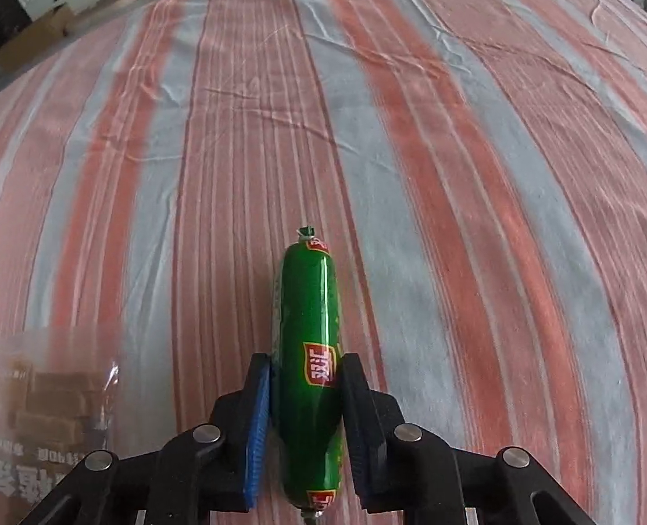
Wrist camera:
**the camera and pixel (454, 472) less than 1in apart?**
no

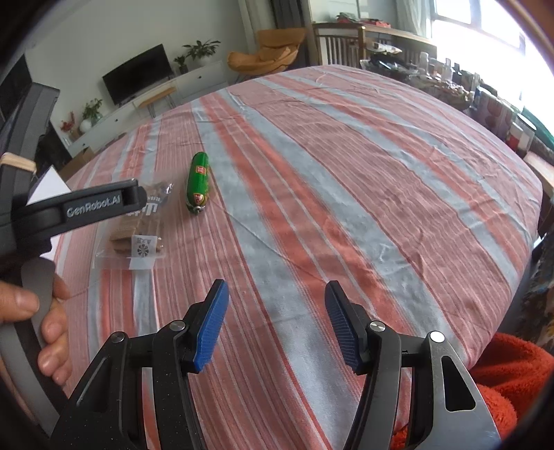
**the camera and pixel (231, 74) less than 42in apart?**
no

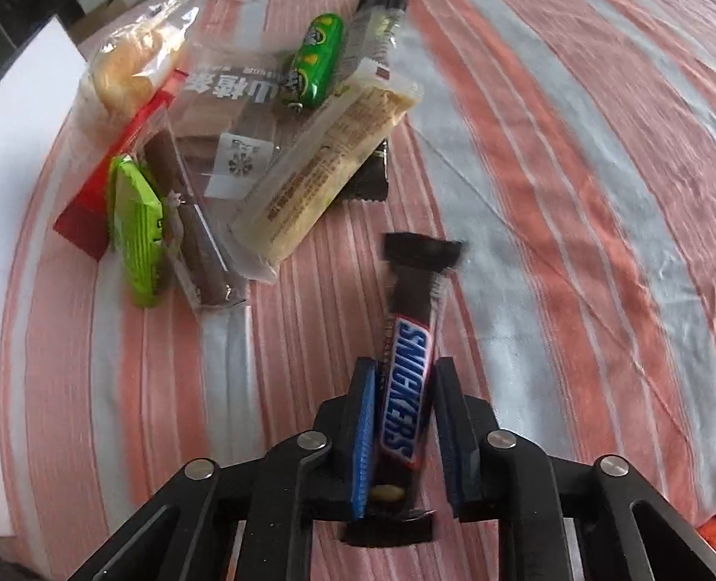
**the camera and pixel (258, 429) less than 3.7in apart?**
no

